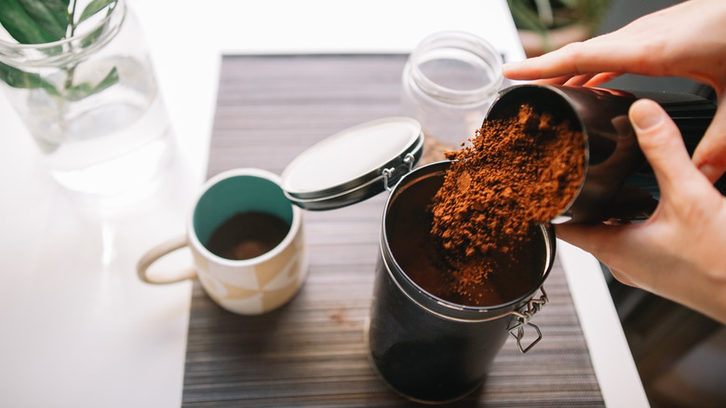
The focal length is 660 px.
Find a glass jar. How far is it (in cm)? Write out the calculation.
Position in the image: (451, 85)
Opposite edges: (436, 140), (465, 33)
Size in pixels = sqrt((465 - 436)^2 + (140 - 33)^2) = 111 px
True size ≈ 9.6 cm
Depth = focal length * true size / size in pixels = 660 * 9.6 / 111 = 57.1 cm
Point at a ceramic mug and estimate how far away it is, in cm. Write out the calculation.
Position in the image: (245, 273)
Opposite edges: (202, 286), (284, 193)
Size in pixels = sqrt((284 - 202)^2 + (286 - 193)^2) = 124 px
True size ≈ 9.2 cm
Depth = focal length * true size / size in pixels = 660 * 9.2 / 124 = 49.0 cm
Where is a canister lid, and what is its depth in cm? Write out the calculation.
Position in the image: (354, 163)
Opposite edges: (285, 193), (423, 133)
Size in pixels = sqrt((423 - 285)^2 + (193 - 133)^2) = 150 px
True size ≈ 10.0 cm
Depth = focal length * true size / size in pixels = 660 * 10.0 / 150 = 44.0 cm
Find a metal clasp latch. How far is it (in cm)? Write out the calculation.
Position in the image: (526, 321)
Opposite edges: (519, 350), (542, 288)
Size in pixels = sqrt((542 - 519)^2 + (350 - 288)^2) = 66 px
True size ≈ 3.8 cm
Depth = focal length * true size / size in pixels = 660 * 3.8 / 66 = 38.0 cm
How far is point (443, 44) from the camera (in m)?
0.595
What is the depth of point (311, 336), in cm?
50.7
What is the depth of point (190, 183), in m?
0.588
